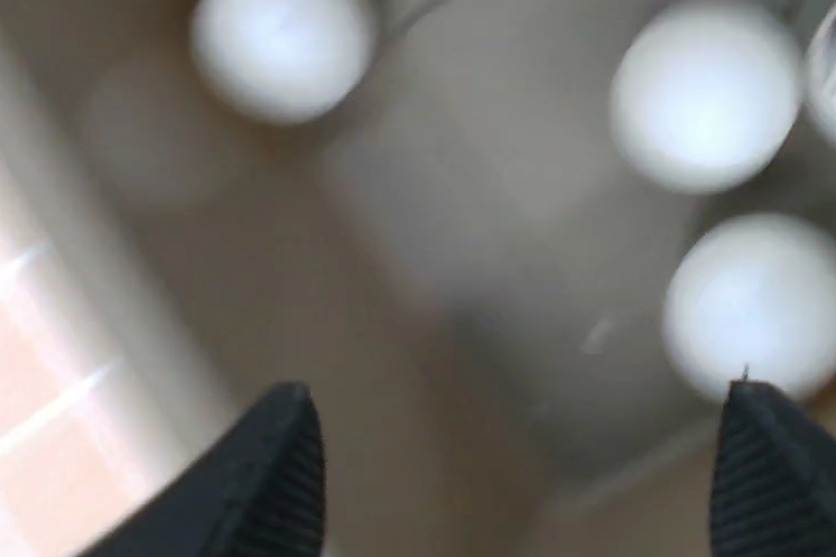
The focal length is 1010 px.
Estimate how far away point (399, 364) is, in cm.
23.5
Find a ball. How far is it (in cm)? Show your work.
Pixel: (706, 91)
Endpoints: (627, 51), (786, 136)
Apparent span = sqrt((786 - 627)**2 + (136 - 51)**2) = 180 px
Physical span ~ 3.8 cm
Depth = focal length * physical span / apparent span = 1010 * 3.8 / 180 = 21.3 cm
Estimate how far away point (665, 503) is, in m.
0.227
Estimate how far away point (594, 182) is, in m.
0.249
